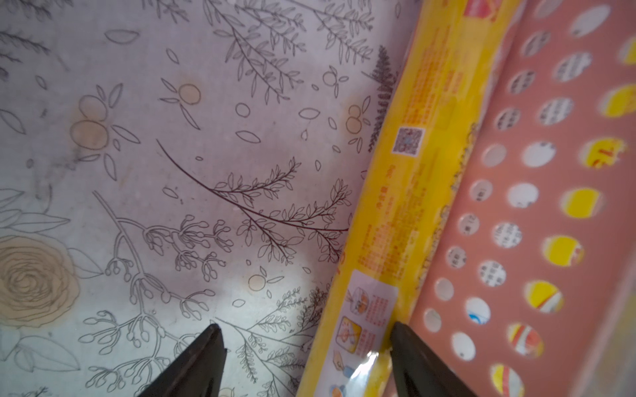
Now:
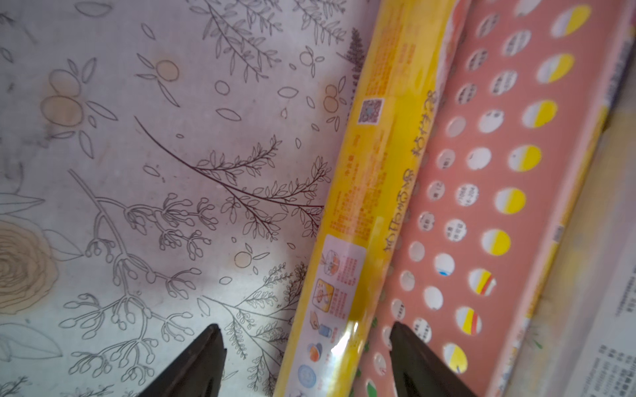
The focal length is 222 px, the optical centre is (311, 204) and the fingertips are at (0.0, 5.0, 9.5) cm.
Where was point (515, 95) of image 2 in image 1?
[570, 127]
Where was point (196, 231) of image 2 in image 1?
[211, 253]
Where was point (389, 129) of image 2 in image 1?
[429, 163]
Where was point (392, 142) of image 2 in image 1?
[431, 177]
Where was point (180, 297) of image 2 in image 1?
[193, 317]
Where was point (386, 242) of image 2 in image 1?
[418, 281]
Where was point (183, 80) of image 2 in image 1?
[204, 103]
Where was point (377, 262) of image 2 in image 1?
[407, 302]
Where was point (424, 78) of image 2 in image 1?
[469, 108]
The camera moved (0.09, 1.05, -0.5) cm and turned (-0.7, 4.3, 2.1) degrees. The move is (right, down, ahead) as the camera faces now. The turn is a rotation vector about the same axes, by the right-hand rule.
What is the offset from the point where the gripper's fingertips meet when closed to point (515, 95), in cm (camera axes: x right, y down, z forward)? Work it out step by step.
In image 1: (570, 127)
Lens distortion: small, but non-square pixels can throw off triangulation
Estimated depth ~ 7.7 cm
Right of the camera ~ 7.1 cm
Down from the camera ~ -3.5 cm
From the fingertips = (right, down, depth) - fingertips = (7.1, -3.5, 7.7) - (0.0, 5.0, 9.5) = (7.1, -8.5, -1.8) cm
Between the fingers? no
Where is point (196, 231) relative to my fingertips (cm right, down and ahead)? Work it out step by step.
In image 1: (211, 253)
Lens distortion: small
Without the rotation = (211, 253) rotated by (0.7, -4.3, -2.1) degrees = (192, 256)
Disparity in y = 256 - 231 = 25 px
Pixels from centre = 256 - 204 = 52 px
Depth = (focal length * move down - pixels from centre * move ahead) / disparity = (222 * 1.05 - 52 * (-0.5)) / 25 = (233.1 - (-26)) / 25 = 259.1 / 25 = 10.4 cm
Right of the camera = (x - centre x) * depth / focal length = (196 - 311) * 10.4 / 222 = -5.4 cm
Down from the camera = (y - centre y) * depth / focal length = (231 - 204) * 10.4 / 222 = 1.3 cm
From the fingertips = (right, down, depth) - fingertips = (-5.4, 1.3, 10.4) - (0.0, 5.0, 9.5) = (-5.4, -3.7, 0.9) cm
Between the fingers? no
